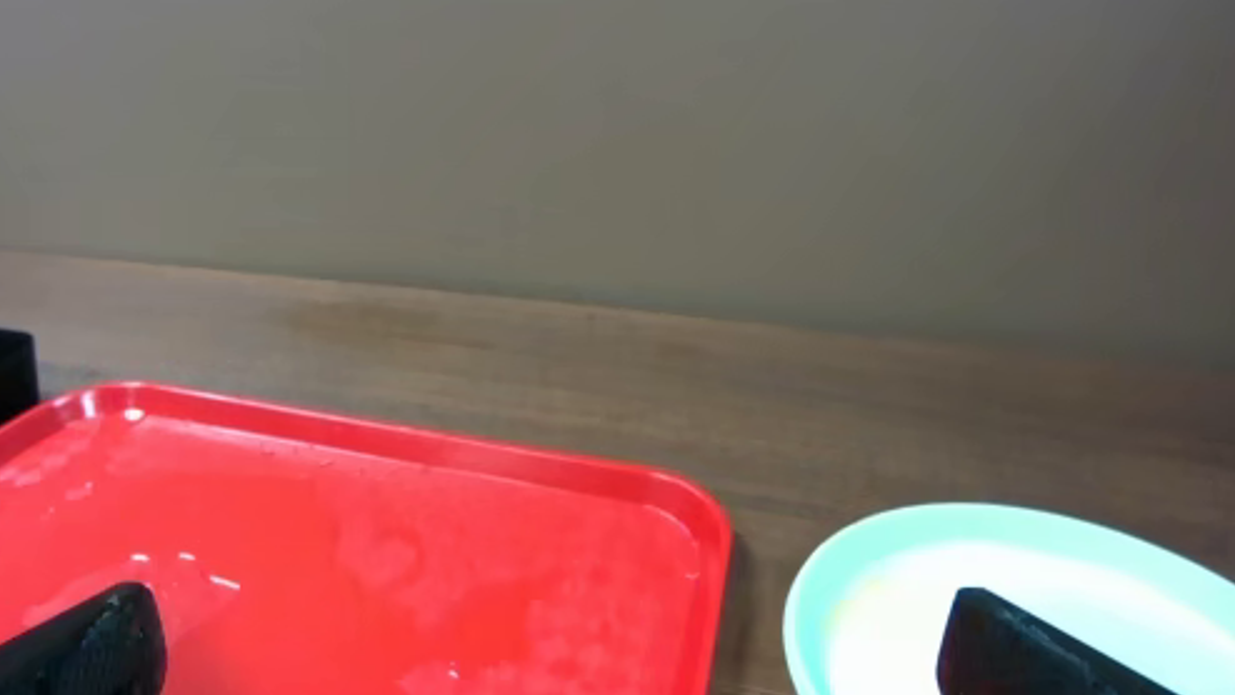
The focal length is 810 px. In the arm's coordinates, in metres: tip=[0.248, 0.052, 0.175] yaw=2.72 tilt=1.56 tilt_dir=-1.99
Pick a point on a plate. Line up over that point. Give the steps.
Plate: at (1123, 593)
Going straight down, the gripper lands: below the image
Gap right in the image ≈ 0.239 m
Gap up in the image ≈ 0.192 m
Image right, in the arm's axes = (cos(yaw), sin(yaw)) = (cos(2.72), sin(2.72)) = (-0.912, 0.409)
Image up, in the arm's axes = (-sin(yaw), cos(yaw)) = (-0.409, -0.912)
Move = gap right × image right + gap up × image up = 0.239 × (-0.912, 0.409) + 0.192 × (-0.409, -0.912) = (-0.296, -0.077) m
Goal = tip + move = (0.248, 0.052) + (-0.296, -0.077) = (-0.048, -0.025) m
Length of the move = √((-0.296)² + (-0.077)²) = 0.306 m
Lined up before moving (within 0.02 m)? 0.306 ≥ 0.02, so no
